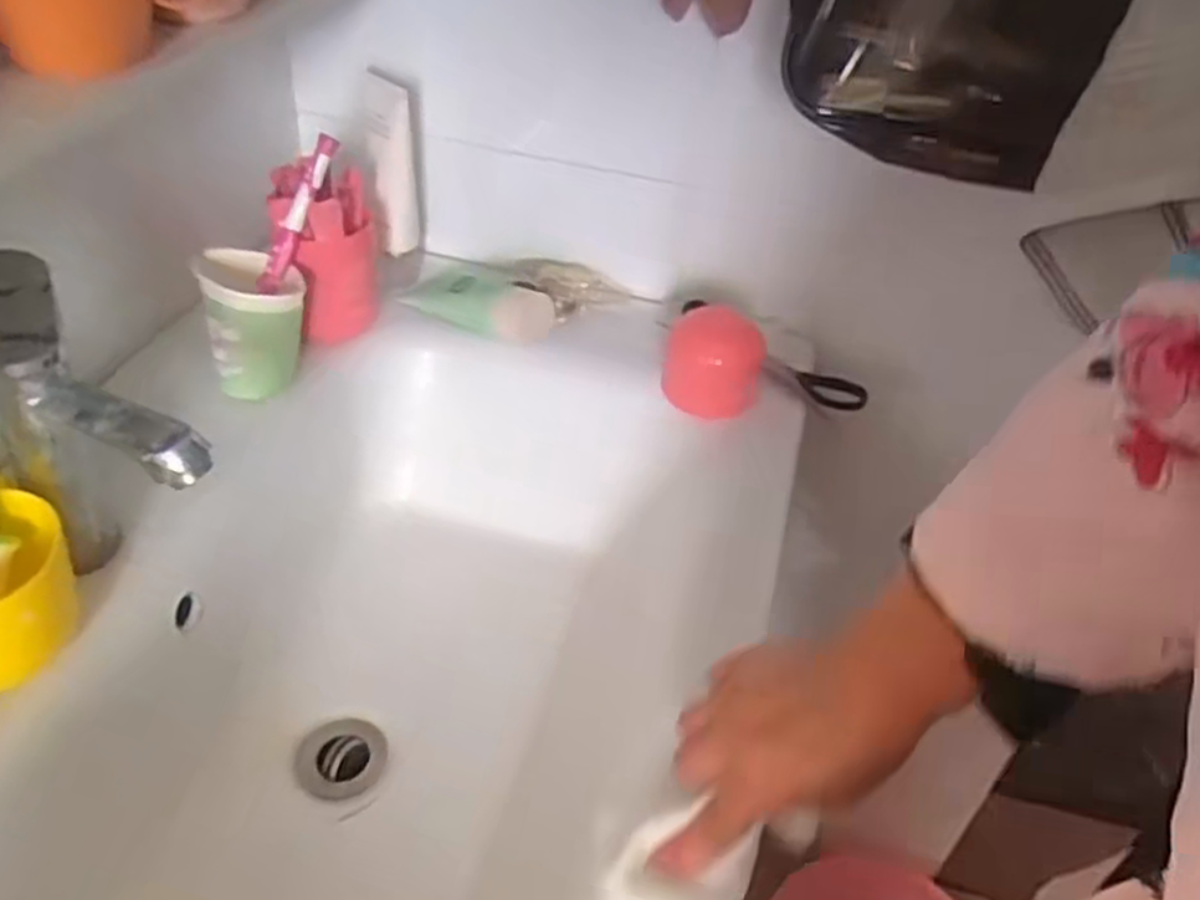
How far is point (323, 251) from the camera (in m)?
0.680
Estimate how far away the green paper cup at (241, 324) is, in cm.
68.4
